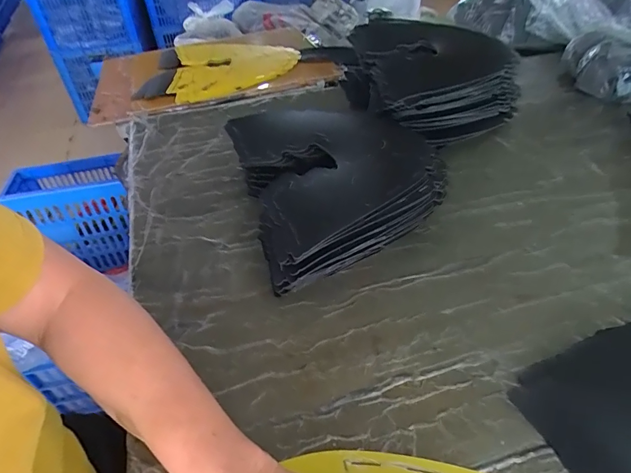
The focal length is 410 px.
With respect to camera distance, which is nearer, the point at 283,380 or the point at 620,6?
the point at 283,380

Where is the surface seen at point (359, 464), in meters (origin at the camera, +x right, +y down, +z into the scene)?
(0.032, 0.165, 0.301)

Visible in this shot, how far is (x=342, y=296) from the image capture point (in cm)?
41.6

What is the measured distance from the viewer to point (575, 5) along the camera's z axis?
2.809 feet

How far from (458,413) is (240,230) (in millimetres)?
295

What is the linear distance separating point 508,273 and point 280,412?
272mm

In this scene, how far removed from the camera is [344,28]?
0.780 m

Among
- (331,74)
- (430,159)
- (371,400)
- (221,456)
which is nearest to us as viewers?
(221,456)

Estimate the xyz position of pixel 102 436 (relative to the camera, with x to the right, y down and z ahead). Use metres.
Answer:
(-0.191, 0.180, 0.373)

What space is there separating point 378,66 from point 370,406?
50.0 centimetres

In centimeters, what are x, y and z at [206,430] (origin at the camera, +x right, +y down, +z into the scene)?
(-7.1, 12.7, 27.2)

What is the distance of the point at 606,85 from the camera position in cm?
66.7

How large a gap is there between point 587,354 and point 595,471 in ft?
0.290

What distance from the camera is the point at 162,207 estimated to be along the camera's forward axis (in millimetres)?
511

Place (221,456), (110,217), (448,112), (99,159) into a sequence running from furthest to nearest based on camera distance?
1. (99,159)
2. (110,217)
3. (448,112)
4. (221,456)

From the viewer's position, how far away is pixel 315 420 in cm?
32.6

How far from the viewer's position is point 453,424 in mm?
324

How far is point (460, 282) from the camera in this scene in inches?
16.85

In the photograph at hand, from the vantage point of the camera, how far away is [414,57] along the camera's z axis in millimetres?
602

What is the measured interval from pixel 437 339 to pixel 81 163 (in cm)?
126.4

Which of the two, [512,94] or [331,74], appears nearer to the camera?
[512,94]

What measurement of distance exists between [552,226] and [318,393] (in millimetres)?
339

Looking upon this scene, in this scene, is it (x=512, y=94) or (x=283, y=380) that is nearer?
(x=283, y=380)
